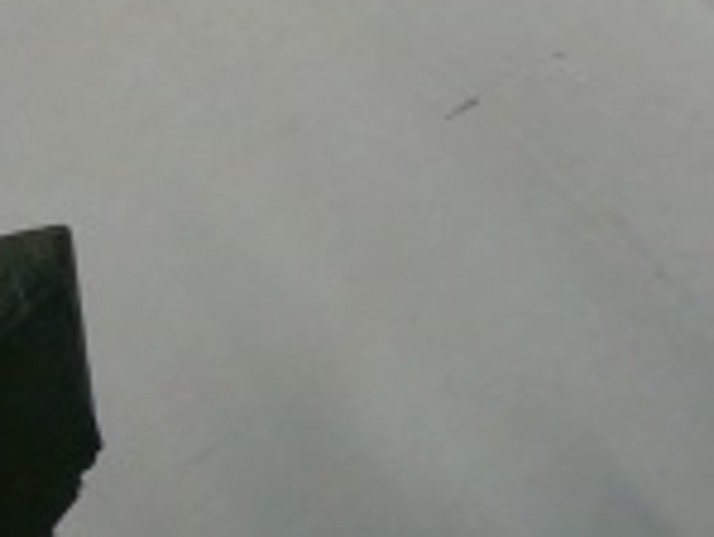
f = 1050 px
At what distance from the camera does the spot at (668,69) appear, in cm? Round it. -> 17cm or so.
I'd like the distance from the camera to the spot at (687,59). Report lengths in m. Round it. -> The depth is 0.17m.
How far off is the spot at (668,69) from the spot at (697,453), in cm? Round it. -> It comes to 7cm.
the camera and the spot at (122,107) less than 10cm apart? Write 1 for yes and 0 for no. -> 0
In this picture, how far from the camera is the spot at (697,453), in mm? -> 145mm or so.
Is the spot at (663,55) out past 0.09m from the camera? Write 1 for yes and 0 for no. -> 1
